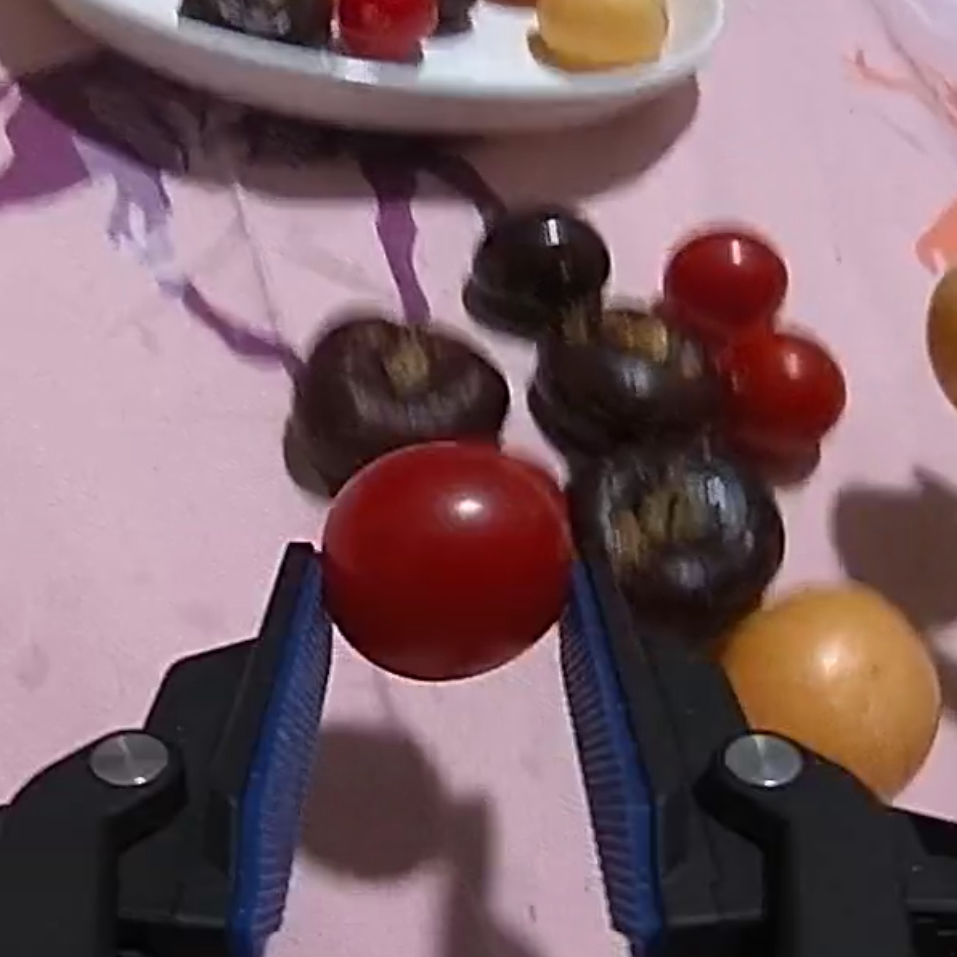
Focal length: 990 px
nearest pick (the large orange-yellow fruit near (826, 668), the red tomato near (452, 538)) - The red tomato
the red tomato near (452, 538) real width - 0.03 m
